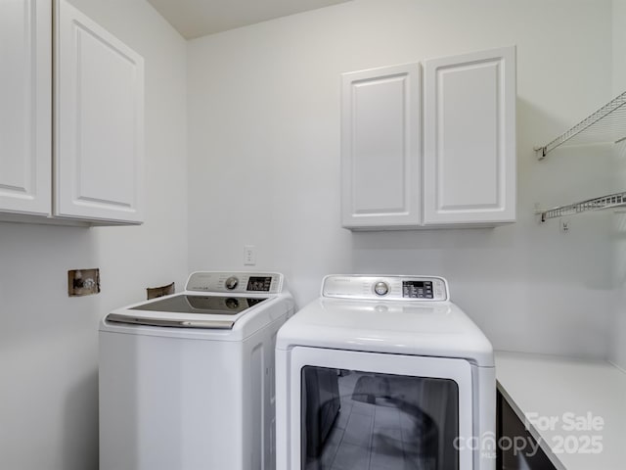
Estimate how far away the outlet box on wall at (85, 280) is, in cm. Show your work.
Opposite edges: (67, 282), (100, 282)
Actual span ≈ 15.4 cm
Span in the image = 100 - 67 = 33 px
Focal length ≈ 310 px
Distance from the camera = focal length × actual span / span in the image = 310 × 15.4 / 33 = 144.7 cm
